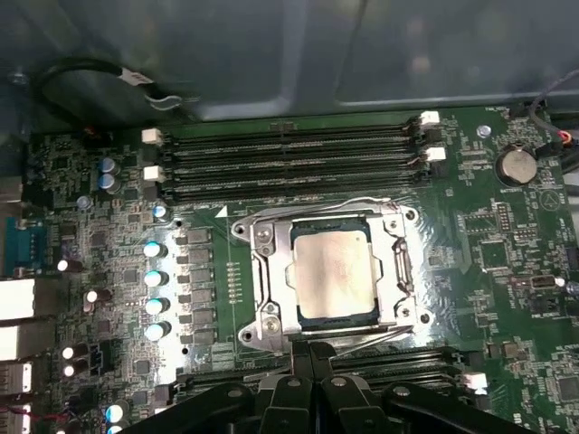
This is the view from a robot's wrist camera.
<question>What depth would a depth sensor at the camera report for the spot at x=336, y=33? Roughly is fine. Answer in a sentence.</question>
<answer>The spot at x=336, y=33 is at a depth of 0.14 metres.</answer>
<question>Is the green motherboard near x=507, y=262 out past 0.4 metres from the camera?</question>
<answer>Nope.</answer>
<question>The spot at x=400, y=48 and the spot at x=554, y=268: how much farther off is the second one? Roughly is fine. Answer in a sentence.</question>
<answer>The range offset of the spot at x=554, y=268 beyond the spot at x=400, y=48 is 0.04 metres.</answer>
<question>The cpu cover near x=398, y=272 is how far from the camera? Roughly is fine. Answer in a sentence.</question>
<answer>As far as I can tell, the cpu cover near x=398, y=272 is 0.19 metres from the camera.</answer>
